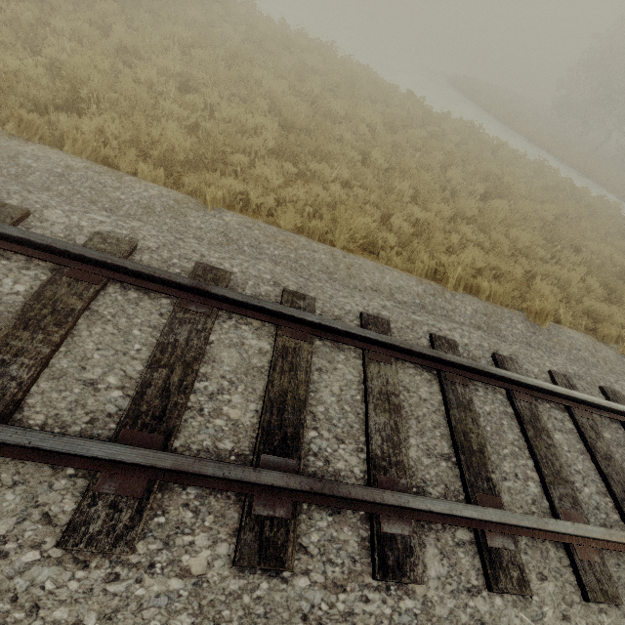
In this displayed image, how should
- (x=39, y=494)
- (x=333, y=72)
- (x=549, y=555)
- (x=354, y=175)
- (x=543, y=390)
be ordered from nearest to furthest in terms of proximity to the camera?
(x=39, y=494), (x=549, y=555), (x=543, y=390), (x=354, y=175), (x=333, y=72)

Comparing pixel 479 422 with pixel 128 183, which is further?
pixel 128 183

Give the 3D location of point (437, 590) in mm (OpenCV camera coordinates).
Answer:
(921, 2039, 2293)

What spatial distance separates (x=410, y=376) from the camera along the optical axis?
3510 mm

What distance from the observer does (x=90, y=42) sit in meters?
6.52

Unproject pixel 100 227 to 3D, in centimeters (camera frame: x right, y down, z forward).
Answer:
(-223, -90, 328)

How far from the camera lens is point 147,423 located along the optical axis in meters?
2.26

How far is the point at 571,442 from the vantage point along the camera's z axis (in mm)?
3764

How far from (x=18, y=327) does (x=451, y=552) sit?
3.78 metres

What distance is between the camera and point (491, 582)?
7.89 ft

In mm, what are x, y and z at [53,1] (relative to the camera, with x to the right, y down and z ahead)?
(-5899, -7076, 7109)

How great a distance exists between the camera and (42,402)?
2.16m

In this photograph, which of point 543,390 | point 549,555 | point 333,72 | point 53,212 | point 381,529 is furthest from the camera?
point 333,72

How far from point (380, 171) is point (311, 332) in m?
6.55

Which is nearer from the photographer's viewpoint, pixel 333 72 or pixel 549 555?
pixel 549 555

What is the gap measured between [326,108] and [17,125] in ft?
25.3

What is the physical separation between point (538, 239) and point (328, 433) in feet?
29.5

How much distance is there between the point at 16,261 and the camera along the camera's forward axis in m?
2.72

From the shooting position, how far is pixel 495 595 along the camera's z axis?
2410mm

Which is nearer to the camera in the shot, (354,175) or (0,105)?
(0,105)

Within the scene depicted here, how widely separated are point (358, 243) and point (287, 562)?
172 inches

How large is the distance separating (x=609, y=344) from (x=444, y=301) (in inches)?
160

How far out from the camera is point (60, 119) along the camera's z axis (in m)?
4.64
